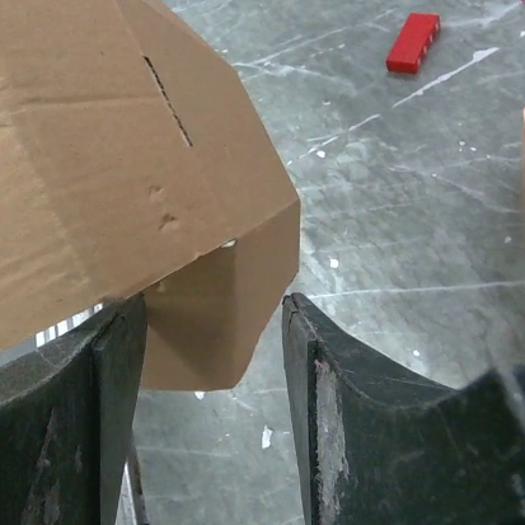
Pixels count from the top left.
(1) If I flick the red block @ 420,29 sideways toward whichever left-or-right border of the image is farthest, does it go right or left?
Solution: left
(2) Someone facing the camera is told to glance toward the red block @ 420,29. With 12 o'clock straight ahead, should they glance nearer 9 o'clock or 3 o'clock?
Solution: 9 o'clock
